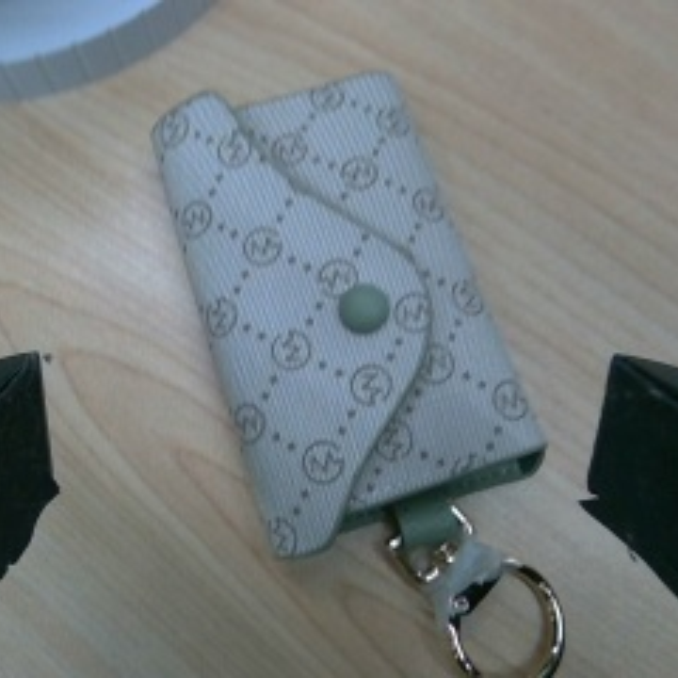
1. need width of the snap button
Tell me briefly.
1.0 cm or so.
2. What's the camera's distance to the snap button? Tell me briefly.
I'd estimate 12.9 cm.
